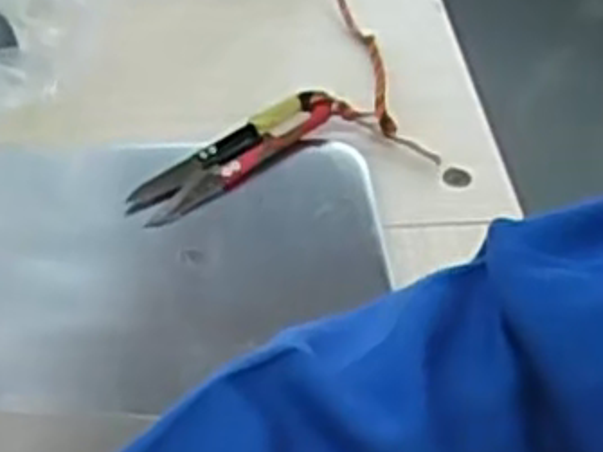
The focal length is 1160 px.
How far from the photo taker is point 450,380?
1.052ft

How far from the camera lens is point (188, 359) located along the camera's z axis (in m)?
0.430

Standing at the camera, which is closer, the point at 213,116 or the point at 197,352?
the point at 197,352

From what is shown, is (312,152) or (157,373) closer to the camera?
(157,373)

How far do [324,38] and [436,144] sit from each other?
0.095m

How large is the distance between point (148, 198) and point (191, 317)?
2.46 inches

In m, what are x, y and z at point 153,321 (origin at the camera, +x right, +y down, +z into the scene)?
(-0.056, 0.036, 0.435)

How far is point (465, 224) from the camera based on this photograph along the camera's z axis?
0.484 meters

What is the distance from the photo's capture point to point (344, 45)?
1.865ft

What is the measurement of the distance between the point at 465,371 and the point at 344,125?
209 mm

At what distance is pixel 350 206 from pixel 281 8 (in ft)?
0.504

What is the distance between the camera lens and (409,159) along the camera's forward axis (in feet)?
1.666

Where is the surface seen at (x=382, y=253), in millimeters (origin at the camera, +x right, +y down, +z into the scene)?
(31, 10, 460)

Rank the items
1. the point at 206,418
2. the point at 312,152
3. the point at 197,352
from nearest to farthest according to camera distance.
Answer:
1. the point at 206,418
2. the point at 197,352
3. the point at 312,152

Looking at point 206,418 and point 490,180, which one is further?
point 490,180

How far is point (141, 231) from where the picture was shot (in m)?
0.458

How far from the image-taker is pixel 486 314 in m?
0.327

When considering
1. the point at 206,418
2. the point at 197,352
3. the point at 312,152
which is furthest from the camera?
the point at 312,152

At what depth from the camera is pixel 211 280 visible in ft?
1.455

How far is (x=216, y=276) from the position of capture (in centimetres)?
44.5

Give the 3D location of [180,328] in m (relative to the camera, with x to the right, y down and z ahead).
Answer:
(-0.045, 0.038, 0.431)

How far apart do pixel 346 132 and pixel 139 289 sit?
124 millimetres

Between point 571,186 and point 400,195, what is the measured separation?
57.38 inches
